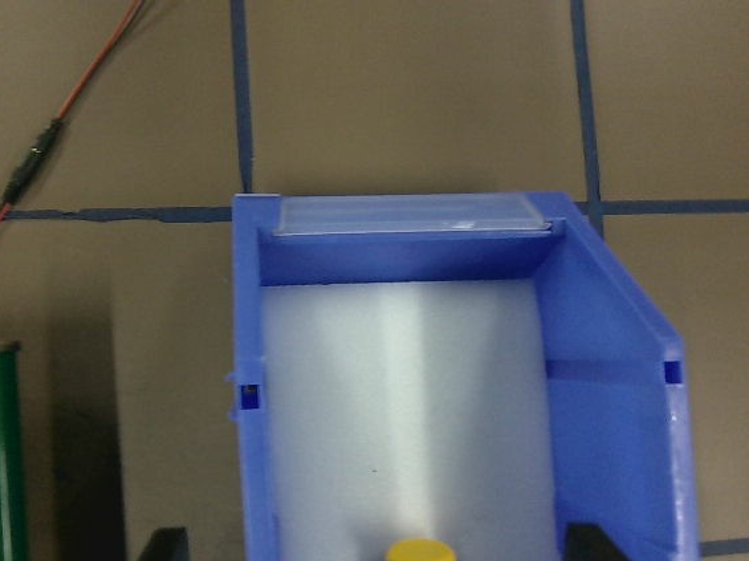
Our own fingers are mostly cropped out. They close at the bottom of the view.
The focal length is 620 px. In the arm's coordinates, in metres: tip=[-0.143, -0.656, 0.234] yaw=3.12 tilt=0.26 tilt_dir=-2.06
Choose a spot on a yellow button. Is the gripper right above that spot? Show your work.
Yellow button: at (418, 557)
Where the gripper would land: (308, 460)
Gap right in the image ≈ 0.058 m
Gap up in the image ≈ -0.053 m
Image right, in the arm's axes = (cos(yaw), sin(yaw)) = (cos(3.12), sin(3.12)) = (-1.000, 0.022)
Image up, in the arm's axes = (-sin(yaw), cos(yaw)) = (-0.022, -1.000)
Move = gap right · image right + gap up · image up = 0.058 · (-1.000, 0.022) + (-0.053) · (-0.022, -1.000) = (-0.057, 0.054) m
Goal = tip + move = (-0.143, -0.656) + (-0.057, 0.054) = (-0.200, -0.602) m
Distance to move = √((-0.057)² + 0.054²) = 0.079 m
Lined up (within 0.02 m)? 0.079 ≥ 0.02, so no
